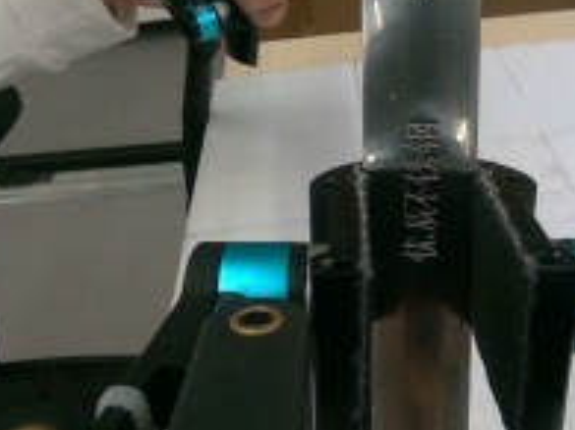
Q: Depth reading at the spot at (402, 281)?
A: 10.0 cm.
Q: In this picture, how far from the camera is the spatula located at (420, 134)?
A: 9.9 cm.
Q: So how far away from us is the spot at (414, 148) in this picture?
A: 9.9 cm.
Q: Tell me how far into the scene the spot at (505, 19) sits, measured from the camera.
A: 61.4 cm.
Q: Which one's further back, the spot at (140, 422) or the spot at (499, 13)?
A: The spot at (499, 13).
